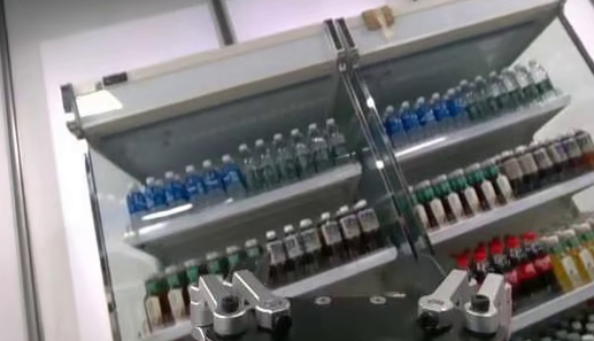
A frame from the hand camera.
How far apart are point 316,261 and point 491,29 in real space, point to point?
Approximately 113.7 cm.

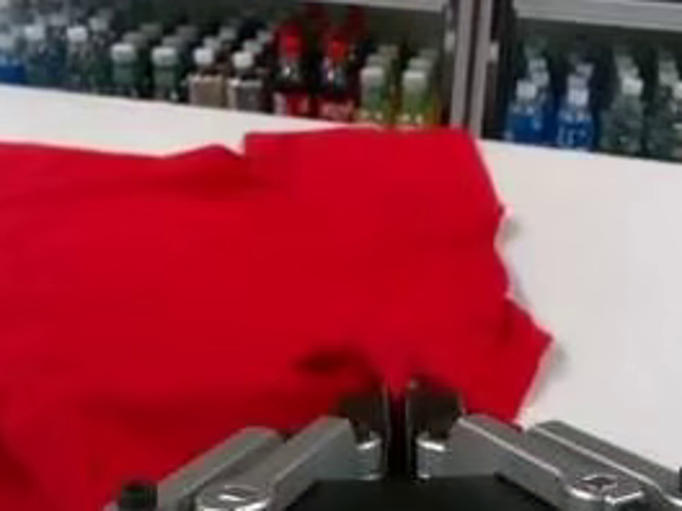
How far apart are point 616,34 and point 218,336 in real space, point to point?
Approximately 130.9 cm.

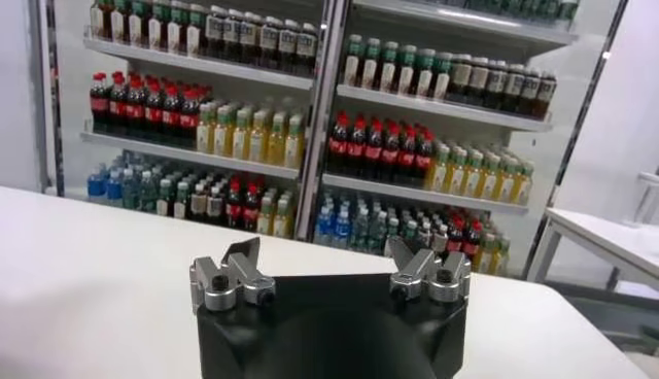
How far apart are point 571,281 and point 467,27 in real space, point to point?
Approximately 189.7 cm.

